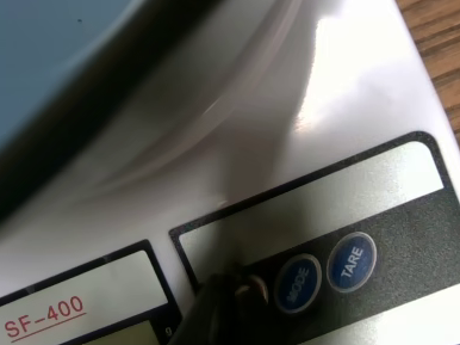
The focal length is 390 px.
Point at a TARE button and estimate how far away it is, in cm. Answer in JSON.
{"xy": [353, 262], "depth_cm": 9.5}
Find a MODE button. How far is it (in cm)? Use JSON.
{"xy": [297, 283], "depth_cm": 9.7}
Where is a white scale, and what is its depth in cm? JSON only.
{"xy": [366, 99], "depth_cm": 9.4}
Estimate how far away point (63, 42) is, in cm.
11.2
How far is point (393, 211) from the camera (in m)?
0.09
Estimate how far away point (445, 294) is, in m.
0.10
